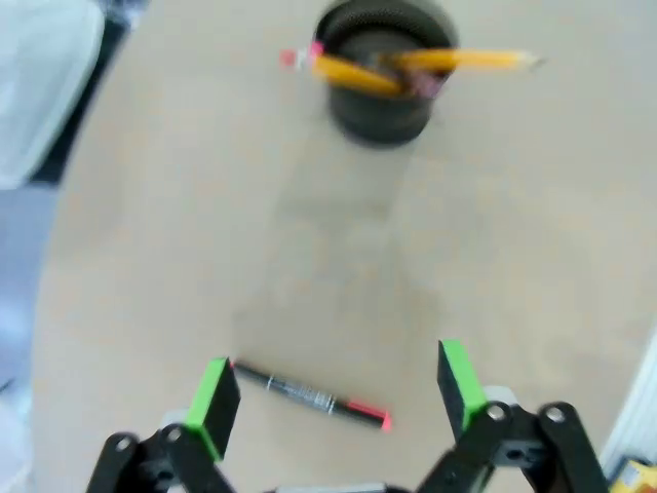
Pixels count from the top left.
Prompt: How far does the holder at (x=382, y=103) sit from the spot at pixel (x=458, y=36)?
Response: 15.3 centimetres

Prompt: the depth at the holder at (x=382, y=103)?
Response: 19.7 centimetres

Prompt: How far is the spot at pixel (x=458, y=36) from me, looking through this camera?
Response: 27.3 centimetres

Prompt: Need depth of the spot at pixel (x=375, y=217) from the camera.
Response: 28.0 centimetres

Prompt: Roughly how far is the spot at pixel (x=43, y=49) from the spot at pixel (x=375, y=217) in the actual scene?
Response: 49.4 centimetres

